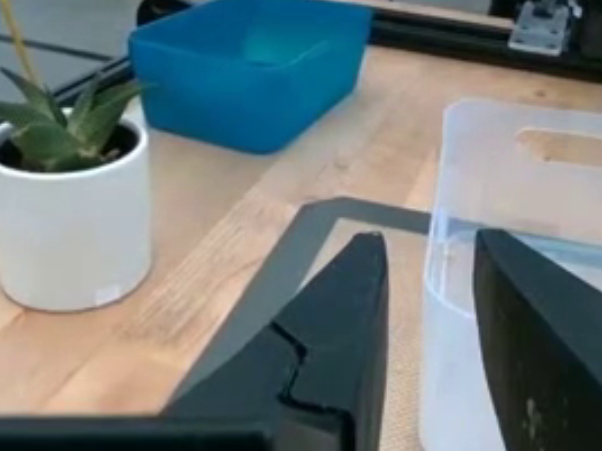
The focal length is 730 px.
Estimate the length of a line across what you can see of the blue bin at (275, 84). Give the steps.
Physical size ≈ 18.2 cm
Opposite edges: (131, 47), (352, 88)
Size in pixels = √((352 − 131)² + (88 − 47)²) = 225 px
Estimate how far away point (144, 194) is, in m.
0.36
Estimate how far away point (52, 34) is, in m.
2.64
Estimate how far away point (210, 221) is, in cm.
43.2
